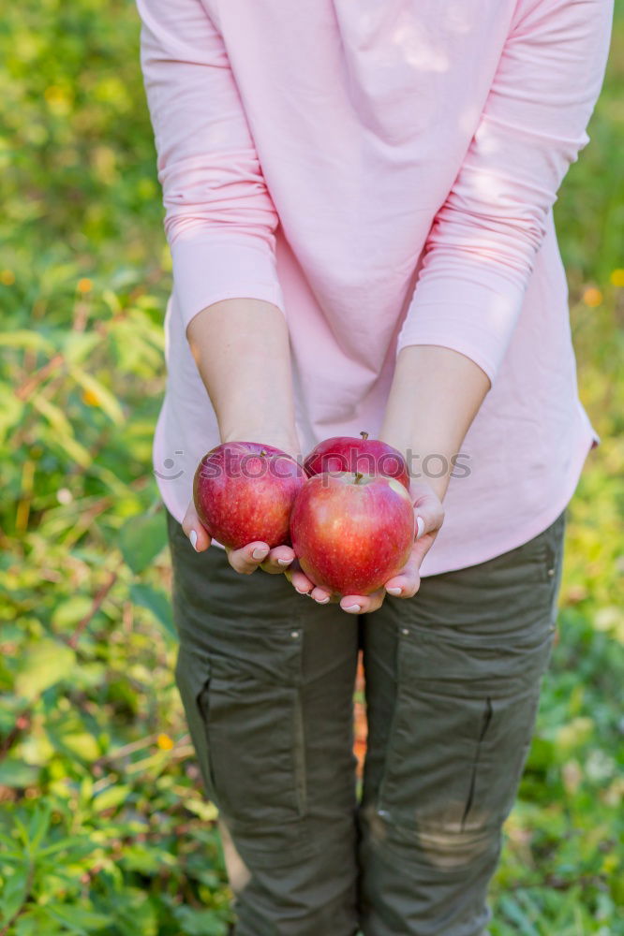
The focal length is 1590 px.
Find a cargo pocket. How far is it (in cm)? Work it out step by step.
Location: (251, 733)
Edges: (234, 624), (274, 862)
Apparent size = √((274 - 234)² + (862 - 624)²) = 241 px
Actual size ≈ 18.4 cm
Distance from the camera = focal length × actual size / apparent size = 1590 × 18.4 / 241 = 121.4 cm
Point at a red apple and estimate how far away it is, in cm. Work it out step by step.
Location: (352, 531)
Edges: (296, 555), (411, 504)
Apparent size = √((411 - 296)² + (555 - 504)²) = 126 px
Actual size ≈ 8.1 cm
Distance from the camera = focal length × actual size / apparent size = 1590 × 8.1 / 126 = 102.2 cm
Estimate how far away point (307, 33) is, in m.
1.08
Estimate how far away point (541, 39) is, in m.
1.07
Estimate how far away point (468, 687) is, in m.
1.19
